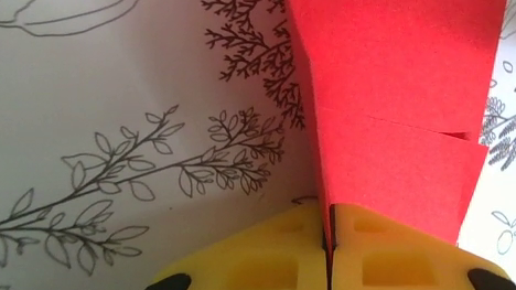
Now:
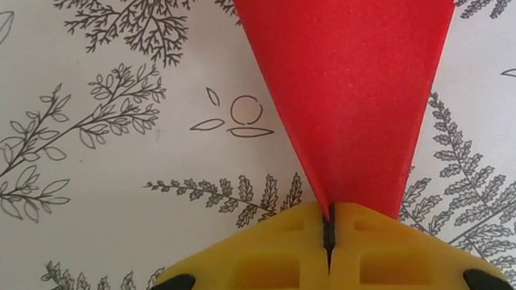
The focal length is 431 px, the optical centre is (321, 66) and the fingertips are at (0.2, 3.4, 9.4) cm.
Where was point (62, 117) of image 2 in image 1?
[165, 148]
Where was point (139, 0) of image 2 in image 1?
[290, 43]
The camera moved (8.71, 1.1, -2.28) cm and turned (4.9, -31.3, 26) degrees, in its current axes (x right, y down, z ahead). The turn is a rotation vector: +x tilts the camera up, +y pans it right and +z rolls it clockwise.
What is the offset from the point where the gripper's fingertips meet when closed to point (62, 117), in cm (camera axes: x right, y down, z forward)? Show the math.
In image 1: (165, 148)
Lens distortion: small
Without the rotation = (165, 148) rotated by (-4.9, 31.3, -26) degrees = (460, 192)
Shift in x = 460 - 62 = 398 px
Pixels from centre = 460 - 321 = 139 px
Depth = (focal length × move right - pixels from centre × move ahead) / shift = (431 × 8.71 - 139 × (-2.28)) / 398 = (3754.01 - (-316.92)) / 398 = 4070.93 / 398 = 10.2 cm
Right of the camera = (x - centre x) × depth / focal length = (62 - 321) × 10.2 / 431 = -6.1 cm
Down from the camera = (y - centre y) × depth / focal length = (117 - 66) × 10.2 / 431 = 1.2 cm
From the fingertips = (right, down, depth) - fingertips = (-6.1, 1.2, 10.2) - (0.2, 3.4, 9.4) = (-6.3, -2.2, 0.8) cm
Would the fingertips close on that exact spot? no
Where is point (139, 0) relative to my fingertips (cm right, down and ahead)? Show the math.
In image 1: (290, 43)
Lens distortion: small
Without the rotation = (290, 43) rotated by (-4.9, 31.3, -26) degrees = (534, 39)
Shift in x = 534 - 139 = 395 px
Pixels from centre = 534 - 321 = 213 px
Depth = (focal length × move right - pixels from centre × move ahead) / shift = (431 × 8.71 - 213 × (-2.28)) / 395 = (3754.01 - (-485.64)) / 395 = 4239.65 / 395 = 10.7 cm
Right of the camera = (x - centre x) × depth / focal length = (139 - 321) × 10.7 / 431 = -4.5 cm
Down from the camera = (y - centre y) × depth / focal length = (0 - 66) × 10.7 / 431 = -1.6 cm
From the fingertips = (right, down, depth) - fingertips = (-4.5, -1.6, 10.7) - (0.2, 3.4, 9.4) = (-4.7, -5.0, 1.3) cm
Would the fingertips close on that exact spot? no
